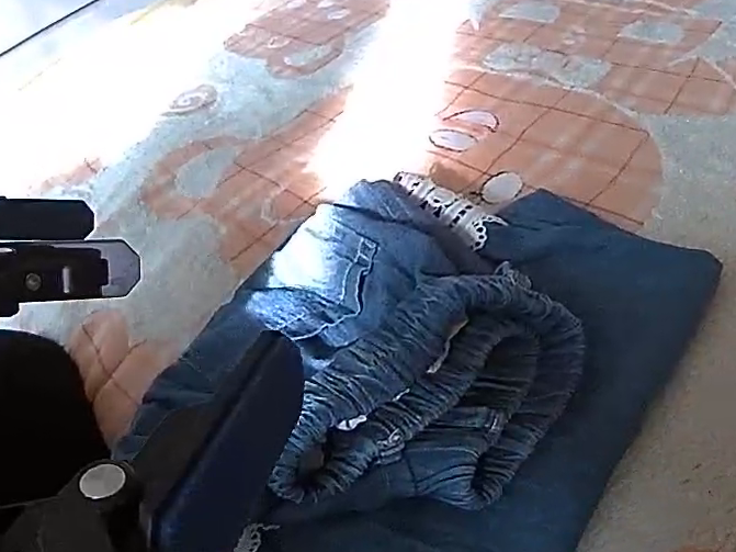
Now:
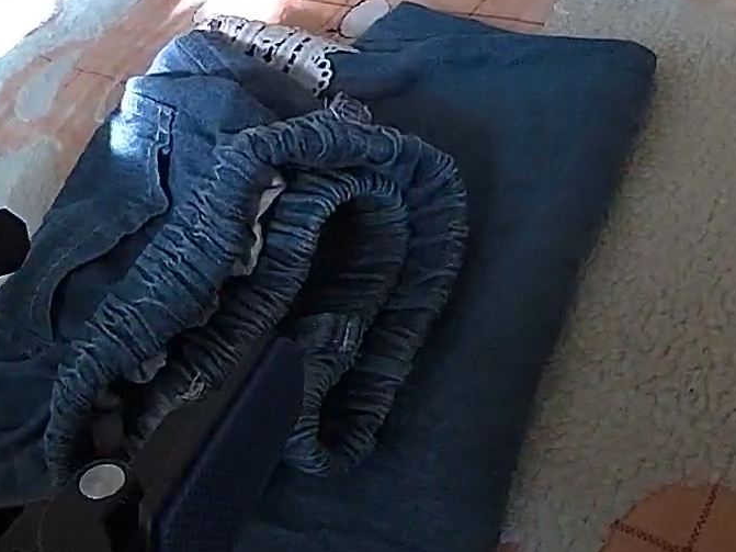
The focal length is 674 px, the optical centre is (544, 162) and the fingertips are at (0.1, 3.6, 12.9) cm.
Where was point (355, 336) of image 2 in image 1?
[500, 424]
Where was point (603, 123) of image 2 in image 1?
[679, 310]
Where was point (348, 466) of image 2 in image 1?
[481, 506]
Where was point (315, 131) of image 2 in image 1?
[499, 290]
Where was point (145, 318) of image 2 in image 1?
[365, 389]
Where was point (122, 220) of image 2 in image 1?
[320, 313]
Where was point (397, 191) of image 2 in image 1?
[537, 335]
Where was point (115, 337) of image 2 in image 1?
[343, 397]
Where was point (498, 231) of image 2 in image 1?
[598, 373]
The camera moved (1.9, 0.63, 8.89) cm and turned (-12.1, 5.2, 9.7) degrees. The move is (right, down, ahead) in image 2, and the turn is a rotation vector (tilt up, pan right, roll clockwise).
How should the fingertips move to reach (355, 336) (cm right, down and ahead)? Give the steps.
In image 1: (500, 424)
Lens distortion: too large to triangulate
Depth by eye ≈ 14.8 cm
Right of the camera ≈ -4.4 cm
Down from the camera ≈ 4.0 cm
From the fingertips = (right, down, depth) − fingertips = (-4.4, 4.0, 14.8) − (0.1, 3.6, 12.9) = (-4.5, 0.4, 1.9) cm
If I closed now, would that point be between the fingertips? no
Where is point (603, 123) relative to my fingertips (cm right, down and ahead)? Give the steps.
In image 1: (679, 310)
Lens distortion: too large to triangulate
Depth by eye ≈ 20.3 cm
Right of the camera = (x − centre x) × depth / focal length = (603 − 544) × 20.3 / 674 = 1.8 cm
Down from the camera = (y − centre y) × depth / focal length = (123 − 162) × 20.3 / 674 = -1.2 cm
From the fingertips = (right, down, depth) − fingertips = (1.8, -1.2, 20.3) − (0.1, 3.6, 12.9) = (1.7, -4.8, 7.4) cm
If I closed now, would that point be between the fingertips? no
